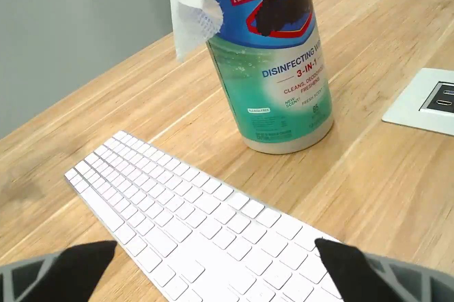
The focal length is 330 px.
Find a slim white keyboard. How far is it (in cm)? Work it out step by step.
Location: (235, 263)
Edges: (161, 292), (258, 201)
Size in the image = √((258 - 161)² + (292 - 201)²) = 133 px
Physical size ≈ 11.2 cm
Distance from the camera = focal length · physical size / size in the image = 330 · 11.2 / 133 = 27.8 cm
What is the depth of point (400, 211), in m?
0.247
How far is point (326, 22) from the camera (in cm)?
61.7
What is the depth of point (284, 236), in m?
0.258
